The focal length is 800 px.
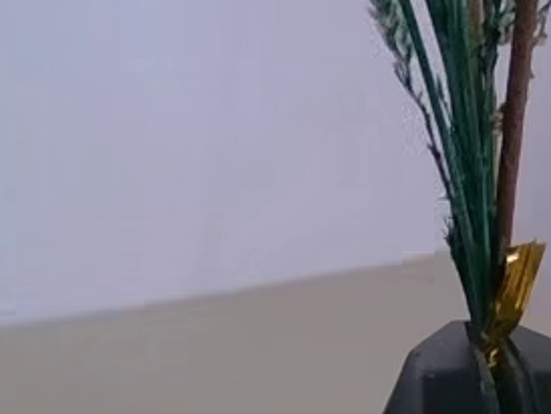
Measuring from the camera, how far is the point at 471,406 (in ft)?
0.23

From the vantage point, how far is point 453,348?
0.275 feet

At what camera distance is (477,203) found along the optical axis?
9.2 cm

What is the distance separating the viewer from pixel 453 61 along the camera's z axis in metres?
0.09

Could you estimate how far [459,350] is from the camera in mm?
83

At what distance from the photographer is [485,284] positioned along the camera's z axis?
0.09m
